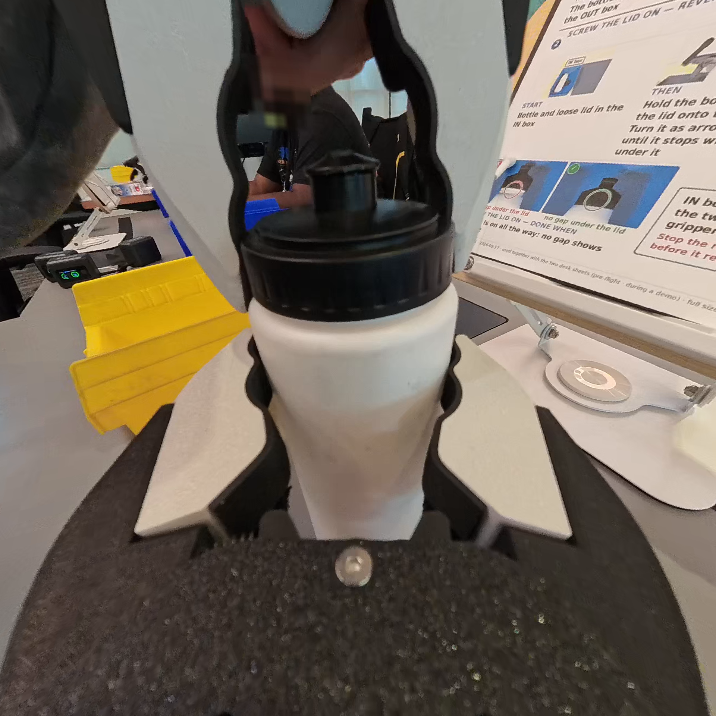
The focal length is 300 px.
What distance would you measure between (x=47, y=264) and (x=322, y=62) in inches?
33.97

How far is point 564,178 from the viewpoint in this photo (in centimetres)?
22.0

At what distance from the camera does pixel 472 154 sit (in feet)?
0.29

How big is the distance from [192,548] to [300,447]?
6.1 cm

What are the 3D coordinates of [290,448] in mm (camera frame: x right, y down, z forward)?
(-28, 37, 124)

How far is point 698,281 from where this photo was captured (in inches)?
6.47

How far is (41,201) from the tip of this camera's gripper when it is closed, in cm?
19.2

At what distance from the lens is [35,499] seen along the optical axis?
250mm

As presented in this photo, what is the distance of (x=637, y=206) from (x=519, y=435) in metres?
0.21

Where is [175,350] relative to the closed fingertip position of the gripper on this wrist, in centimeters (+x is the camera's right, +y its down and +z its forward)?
(-16.3, 0.4, 12.5)

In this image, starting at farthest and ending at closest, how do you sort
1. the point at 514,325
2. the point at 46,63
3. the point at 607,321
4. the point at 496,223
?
1. the point at 514,325
2. the point at 496,223
3. the point at 607,321
4. the point at 46,63

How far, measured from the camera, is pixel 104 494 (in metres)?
0.06

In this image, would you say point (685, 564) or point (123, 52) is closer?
point (123, 52)

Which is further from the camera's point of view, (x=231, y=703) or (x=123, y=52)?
(x=123, y=52)

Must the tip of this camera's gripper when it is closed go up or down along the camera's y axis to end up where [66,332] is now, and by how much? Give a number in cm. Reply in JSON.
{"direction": "up", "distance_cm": 3.1}

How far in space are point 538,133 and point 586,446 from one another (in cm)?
25.8

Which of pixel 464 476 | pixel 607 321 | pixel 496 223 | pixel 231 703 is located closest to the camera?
pixel 231 703

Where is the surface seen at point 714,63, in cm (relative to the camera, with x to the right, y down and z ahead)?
(20.1, -16.6, 16.9)

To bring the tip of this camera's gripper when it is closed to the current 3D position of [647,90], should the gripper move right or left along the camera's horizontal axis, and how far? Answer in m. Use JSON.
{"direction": "right", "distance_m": 0.183}

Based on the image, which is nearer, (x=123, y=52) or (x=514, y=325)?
(x=123, y=52)

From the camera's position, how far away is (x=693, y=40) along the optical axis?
17.6 cm

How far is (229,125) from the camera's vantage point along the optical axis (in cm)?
8.3

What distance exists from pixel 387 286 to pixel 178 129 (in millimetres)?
67

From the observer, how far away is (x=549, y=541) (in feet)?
0.19

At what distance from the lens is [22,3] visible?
0.12m

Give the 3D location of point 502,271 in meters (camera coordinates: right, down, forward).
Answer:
(0.110, -0.066, 0.229)

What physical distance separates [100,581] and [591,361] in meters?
0.41
